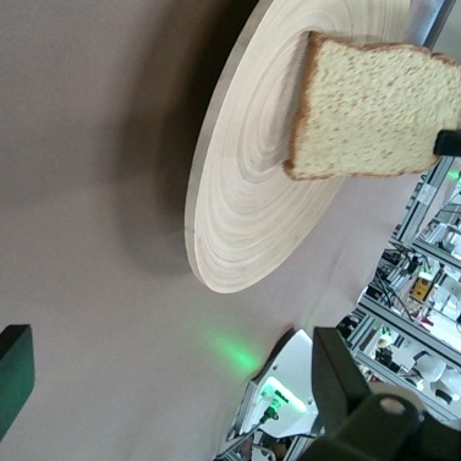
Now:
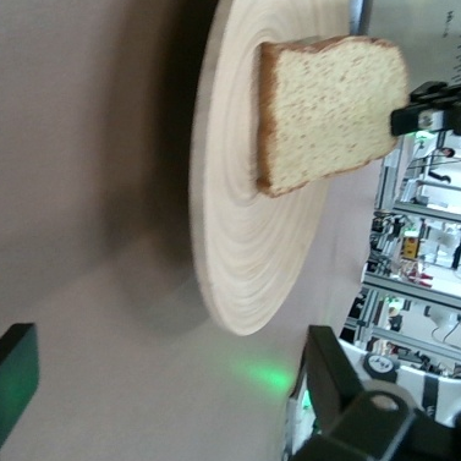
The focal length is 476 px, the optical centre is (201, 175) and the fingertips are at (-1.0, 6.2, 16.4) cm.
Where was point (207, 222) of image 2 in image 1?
[204, 175]
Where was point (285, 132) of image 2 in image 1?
[318, 120]
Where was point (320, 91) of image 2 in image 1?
[363, 90]
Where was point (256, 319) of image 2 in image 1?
[230, 283]
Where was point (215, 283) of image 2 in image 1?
[198, 232]
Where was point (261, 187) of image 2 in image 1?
[284, 166]
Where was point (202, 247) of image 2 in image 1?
[193, 195]
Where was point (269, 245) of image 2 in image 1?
[264, 225]
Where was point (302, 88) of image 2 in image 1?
[343, 82]
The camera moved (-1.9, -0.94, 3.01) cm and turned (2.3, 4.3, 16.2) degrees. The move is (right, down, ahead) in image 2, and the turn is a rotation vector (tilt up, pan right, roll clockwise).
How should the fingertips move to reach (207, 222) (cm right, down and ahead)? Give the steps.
In image 1: (204, 175)
Lens distortion: small
With the camera's turn undone = (204, 175) rotated by (-2.3, -4.3, -16.2) degrees = (171, 198)
Disparity in x = 171 - 207 = -36 px
Pixels from centre = 171 - 201 = -30 px
Depth = (focal length * move right - pixels from centre * move ahead) / disparity = (476 * (-1.9) - (-30) * 3.01) / (-36) = (-904.4 - (-90.3)) / (-36) = -814.1 / (-36) = 22.6 cm
Right of the camera = (x - centre x) * depth / focal length = (207 - 201) * 22.6 / 476 = 0.3 cm
Down from the camera = (y - centre y) * depth / focal length = (222 - 175) * 22.6 / 476 = 2.2 cm
From the fingertips = (right, down, depth) - fingertips = (0.3, 2.2, 22.6) - (-1.0, 6.2, 16.4) = (1.3, -4.0, 6.2) cm
Between the fingers? no
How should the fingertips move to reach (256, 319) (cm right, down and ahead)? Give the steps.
In image 1: (230, 283)
Lens distortion: small
With the camera's turn undone = (230, 283) rotated by (-2.3, -4.3, -16.2) degrees = (227, 295)
Disparity in x = 227 - 256 = -29 px
Pixels from centre = 227 - 201 = 26 px
Depth = (focal length * move right - pixels from centre * move ahead) / disparity = (476 * (-1.9) - 26 * 3.01) / (-29) = (-904.4 - 78.26) / (-29) = -982.66 / (-29) = 33.9 cm
Right of the camera = (x - centre x) * depth / focal length = (256 - 201) * 33.9 / 476 = 3.9 cm
Down from the camera = (y - centre y) * depth / focal length = (319 - 175) * 33.9 / 476 = 10.3 cm
From the fingertips = (right, down, depth) - fingertips = (3.9, 10.3, 33.9) - (-1.0, 6.2, 16.4) = (4.9, 4.1, 17.5) cm
Between the fingers? no
